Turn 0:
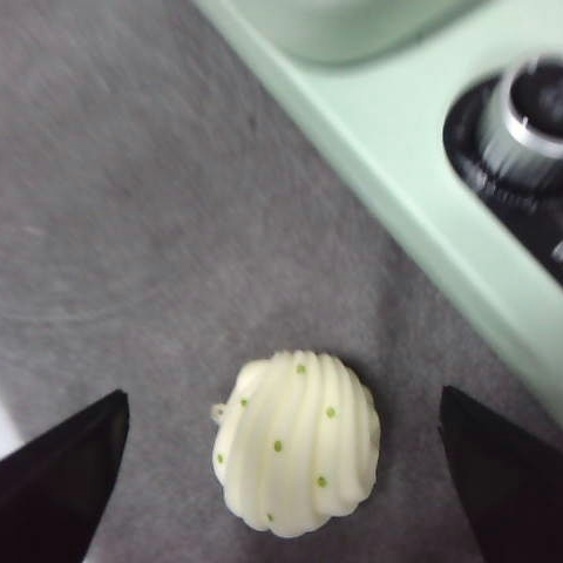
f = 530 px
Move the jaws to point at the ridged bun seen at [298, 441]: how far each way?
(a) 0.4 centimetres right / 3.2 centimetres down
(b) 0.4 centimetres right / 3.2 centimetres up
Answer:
a
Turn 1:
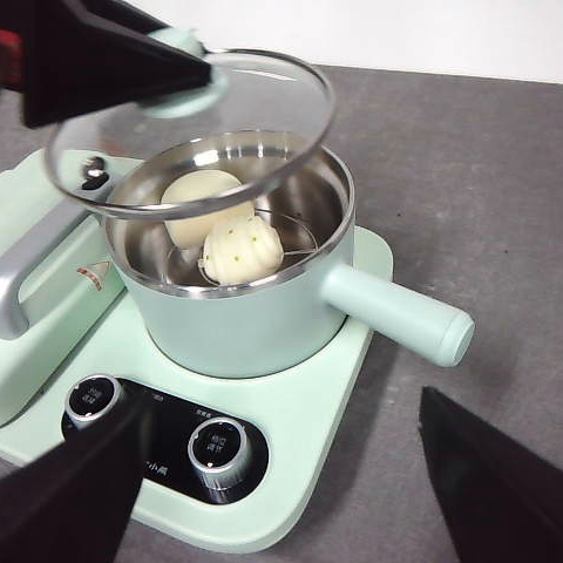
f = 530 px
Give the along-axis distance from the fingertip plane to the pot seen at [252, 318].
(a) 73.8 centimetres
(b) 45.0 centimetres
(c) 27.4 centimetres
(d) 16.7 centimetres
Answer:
d
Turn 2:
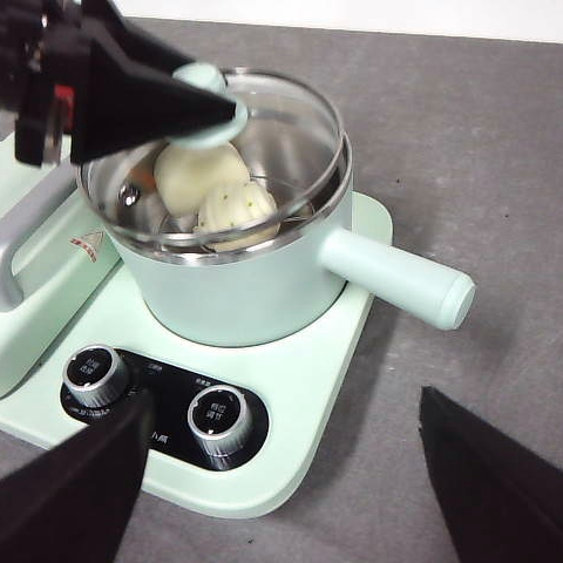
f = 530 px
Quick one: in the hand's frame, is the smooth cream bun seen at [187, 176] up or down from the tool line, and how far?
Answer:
0.9 centimetres up
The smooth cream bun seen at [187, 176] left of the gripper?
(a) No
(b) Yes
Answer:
b
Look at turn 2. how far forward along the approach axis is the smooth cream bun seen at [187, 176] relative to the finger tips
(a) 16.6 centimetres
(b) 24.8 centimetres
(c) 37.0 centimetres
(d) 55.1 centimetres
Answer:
b
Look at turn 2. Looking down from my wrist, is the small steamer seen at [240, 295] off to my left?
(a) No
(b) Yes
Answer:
b
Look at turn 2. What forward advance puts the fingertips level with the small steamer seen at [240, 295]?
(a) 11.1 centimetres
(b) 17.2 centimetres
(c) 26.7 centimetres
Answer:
b
